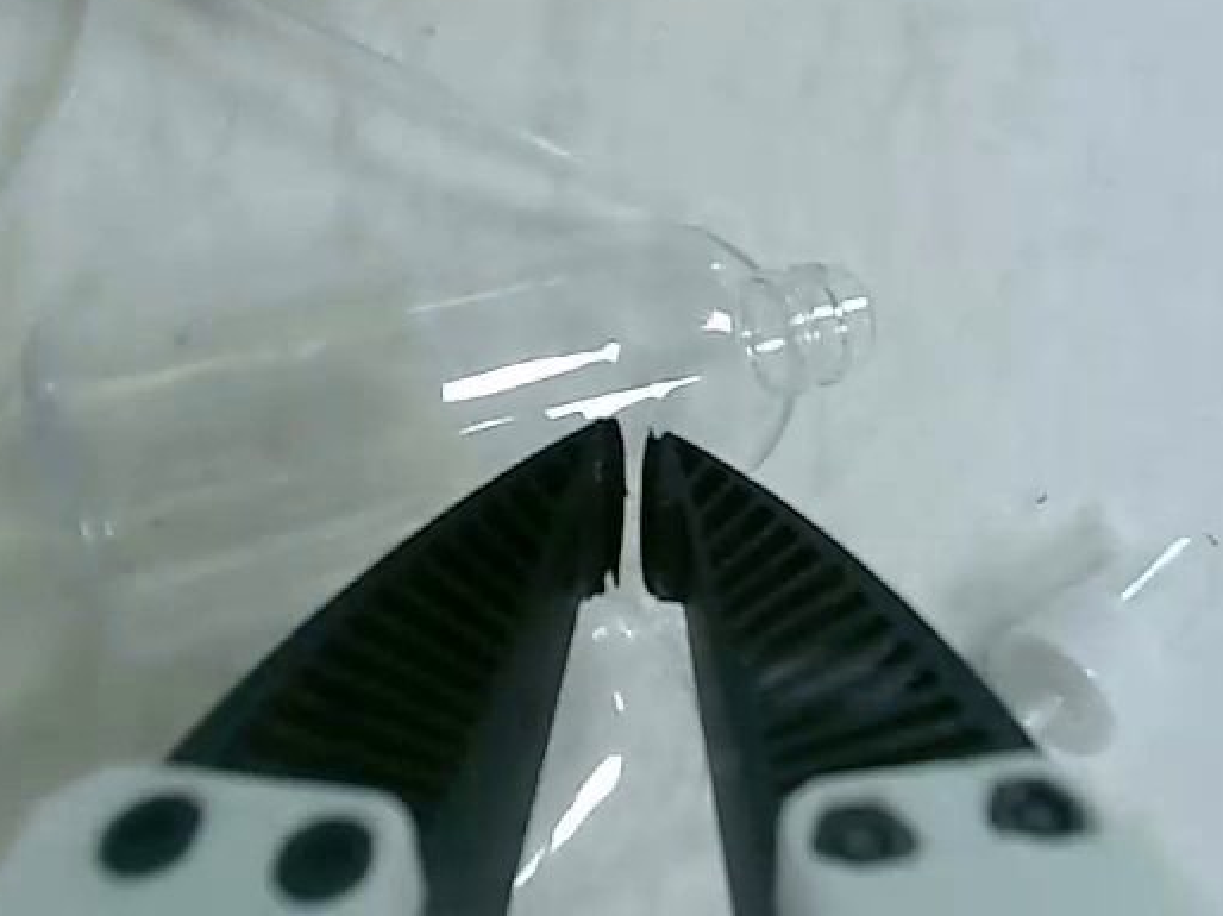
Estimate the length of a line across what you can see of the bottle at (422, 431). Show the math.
Physical size: about 13.8 cm
Edges: (52, 496), (865, 355)
Apparent size = sqrt((865 - 52)^2 + (496 - 355)^2) = 825 px
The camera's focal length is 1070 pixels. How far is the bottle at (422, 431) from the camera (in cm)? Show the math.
Depth = focal length * physical size / apparent size = 1070 * 13.8 / 825 = 17.9 cm
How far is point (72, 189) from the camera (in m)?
0.165
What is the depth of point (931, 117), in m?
0.236
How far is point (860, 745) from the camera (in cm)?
8.7
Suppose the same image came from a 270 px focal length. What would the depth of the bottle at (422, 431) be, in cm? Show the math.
Depth = focal length * physical size / apparent size = 270 * 13.8 / 825 = 4.5 cm
